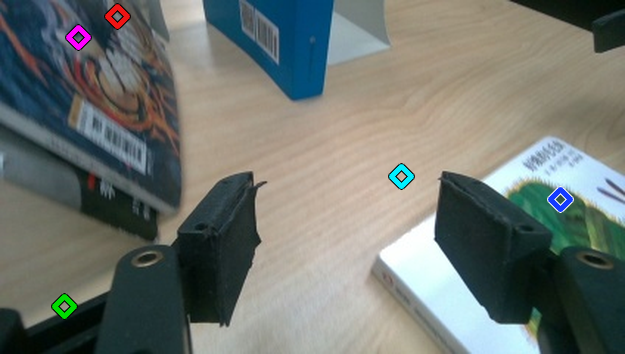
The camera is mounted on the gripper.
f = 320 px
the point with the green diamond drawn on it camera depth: 13.7 centimetres.
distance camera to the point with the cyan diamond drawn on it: 20.7 centimetres.
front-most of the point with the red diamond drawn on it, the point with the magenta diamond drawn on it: The point with the magenta diamond drawn on it.
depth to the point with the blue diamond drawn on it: 18.6 centimetres.
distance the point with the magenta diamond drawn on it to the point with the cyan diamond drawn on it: 19.2 centimetres.
